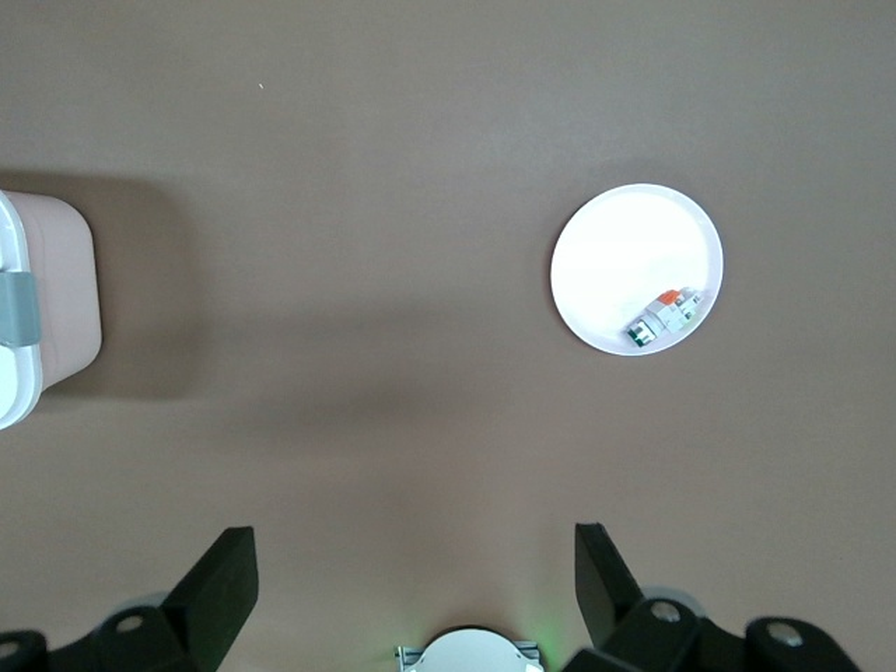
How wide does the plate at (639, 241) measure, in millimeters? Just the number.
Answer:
186
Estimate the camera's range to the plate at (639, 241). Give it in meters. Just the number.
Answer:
0.587
